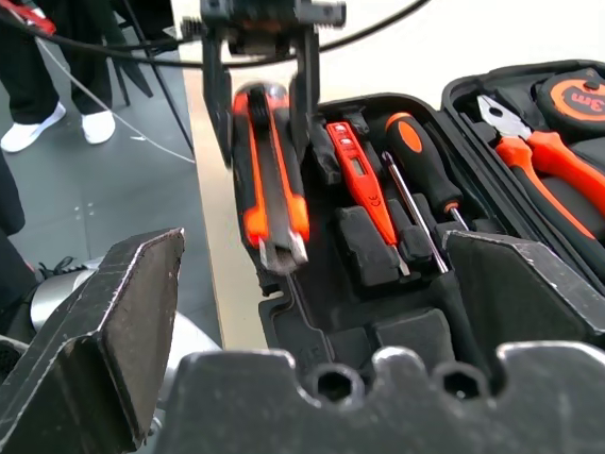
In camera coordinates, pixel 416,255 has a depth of two hundred twenty-two millimetres.
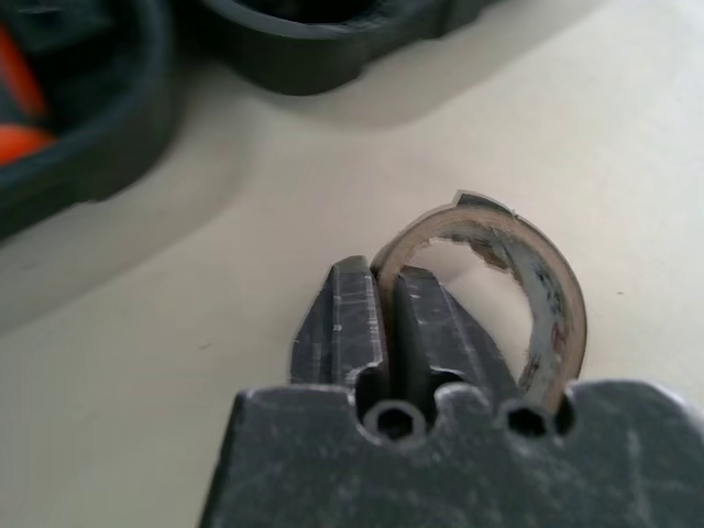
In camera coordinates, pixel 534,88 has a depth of one hundred thirty-three millimetres.
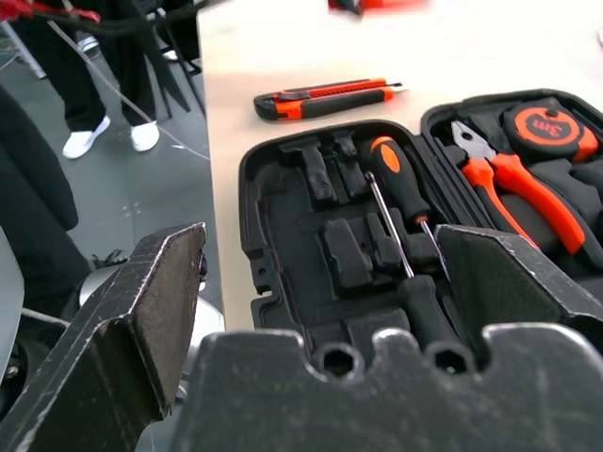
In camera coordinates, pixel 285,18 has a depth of five hundred sixteen millimetres.
